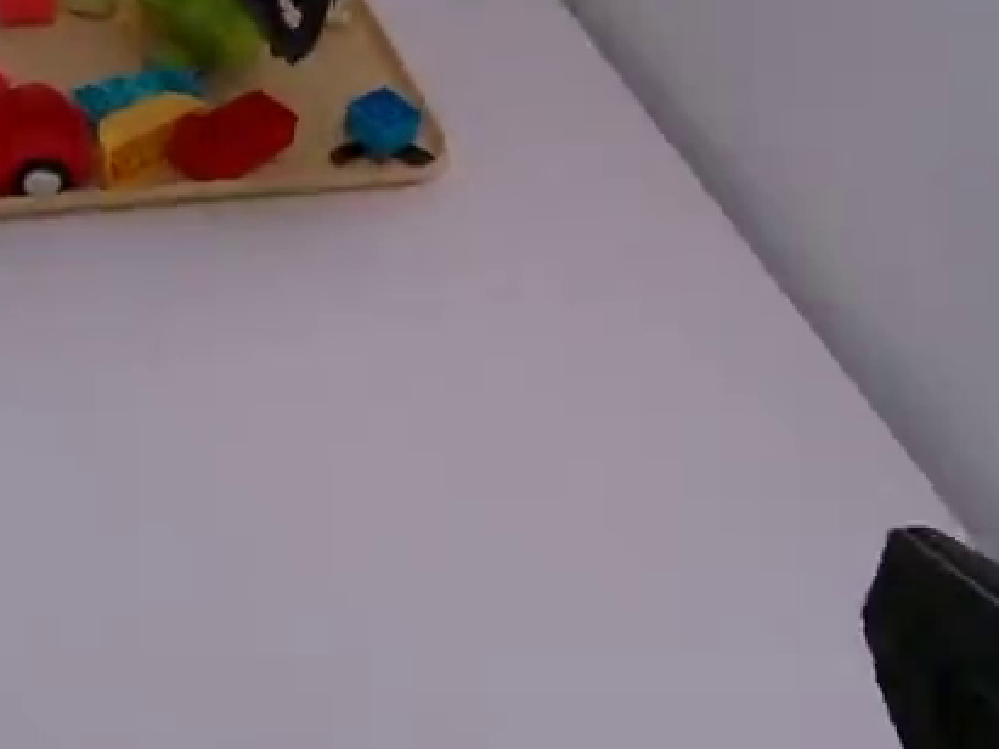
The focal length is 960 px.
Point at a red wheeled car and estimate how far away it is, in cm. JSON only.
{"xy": [18, 139], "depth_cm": 45.0}
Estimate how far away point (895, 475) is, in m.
0.463
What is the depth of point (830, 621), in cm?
39.4
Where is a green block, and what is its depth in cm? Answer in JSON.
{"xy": [207, 30], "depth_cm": 53.3}
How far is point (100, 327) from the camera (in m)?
0.422
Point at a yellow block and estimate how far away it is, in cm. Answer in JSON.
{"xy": [132, 134], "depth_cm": 46.9}
